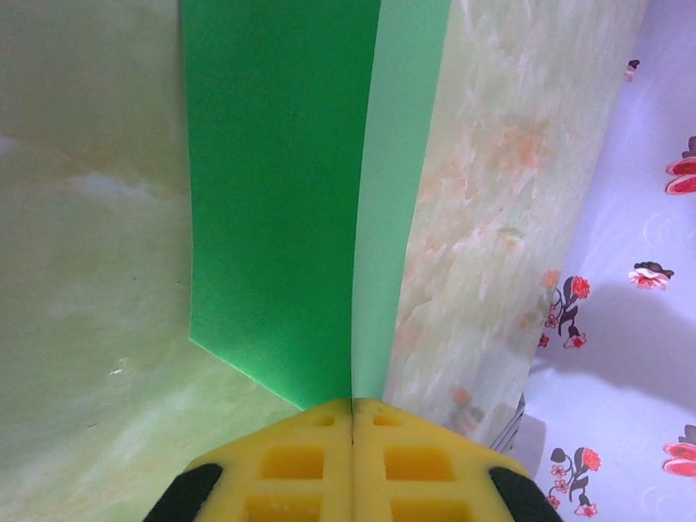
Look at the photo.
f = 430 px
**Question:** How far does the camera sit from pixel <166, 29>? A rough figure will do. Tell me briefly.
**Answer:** From where the picture was taken, pixel <166, 29> is about 8 cm away.

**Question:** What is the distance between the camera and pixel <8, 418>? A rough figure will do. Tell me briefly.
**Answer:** Looking through the camera, pixel <8, 418> is about 7 cm away.

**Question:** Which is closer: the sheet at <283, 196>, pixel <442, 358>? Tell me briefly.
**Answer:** Of the sheet at <283, 196> and pixel <442, 358>, the shallower in depth is the sheet at <283, 196>.

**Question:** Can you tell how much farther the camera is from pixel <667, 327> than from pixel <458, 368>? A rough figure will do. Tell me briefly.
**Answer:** The depth of pixel <667, 327> exceeds that of pixel <458, 368> by 25 cm.

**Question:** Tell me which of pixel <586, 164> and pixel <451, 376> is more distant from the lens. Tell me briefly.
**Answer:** When pixel <586, 164> and pixel <451, 376> are compared by camera distance, the farther is pixel <586, 164>.

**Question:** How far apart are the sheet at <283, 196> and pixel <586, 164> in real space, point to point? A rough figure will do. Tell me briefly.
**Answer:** Measured in 3D, the distance from the sheet at <283, 196> to pixel <586, 164> is 49 cm.

